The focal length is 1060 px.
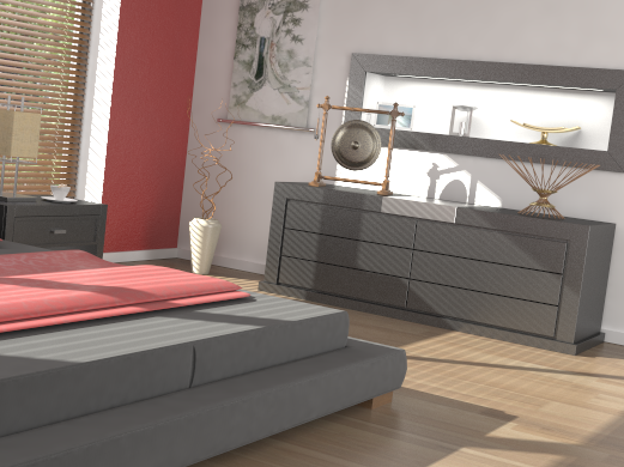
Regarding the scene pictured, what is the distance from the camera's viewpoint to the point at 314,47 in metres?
6.27

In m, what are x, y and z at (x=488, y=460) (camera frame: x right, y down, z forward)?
(0.51, 0.67, 3.16)

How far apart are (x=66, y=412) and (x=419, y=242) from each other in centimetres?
322

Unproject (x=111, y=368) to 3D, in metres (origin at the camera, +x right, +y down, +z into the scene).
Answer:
(-0.48, 0.32, 2.52)

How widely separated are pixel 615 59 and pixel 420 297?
5.07 ft

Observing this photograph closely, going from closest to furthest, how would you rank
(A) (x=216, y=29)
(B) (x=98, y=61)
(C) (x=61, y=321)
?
(C) (x=61, y=321)
(B) (x=98, y=61)
(A) (x=216, y=29)

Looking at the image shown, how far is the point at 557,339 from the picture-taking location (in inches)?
200

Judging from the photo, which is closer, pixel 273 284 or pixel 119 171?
pixel 273 284

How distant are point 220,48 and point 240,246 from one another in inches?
48.8

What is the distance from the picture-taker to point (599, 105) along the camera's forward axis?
576 centimetres

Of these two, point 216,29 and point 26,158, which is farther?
point 216,29

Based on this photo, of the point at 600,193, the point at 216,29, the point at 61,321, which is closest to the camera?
the point at 61,321

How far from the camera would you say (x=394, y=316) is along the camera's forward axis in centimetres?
546

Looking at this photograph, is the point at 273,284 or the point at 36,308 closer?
the point at 36,308

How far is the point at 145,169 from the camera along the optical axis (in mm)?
6401

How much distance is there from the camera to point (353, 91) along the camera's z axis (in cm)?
616

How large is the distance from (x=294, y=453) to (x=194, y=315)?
0.52 metres

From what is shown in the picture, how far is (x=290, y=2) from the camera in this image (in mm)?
6339

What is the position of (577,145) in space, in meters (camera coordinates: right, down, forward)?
(1.42, -0.47, 5.83)

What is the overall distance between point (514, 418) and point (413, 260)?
1.80 meters

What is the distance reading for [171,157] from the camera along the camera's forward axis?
6620 mm

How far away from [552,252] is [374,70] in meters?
1.63

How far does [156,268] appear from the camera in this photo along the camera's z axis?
3.71m
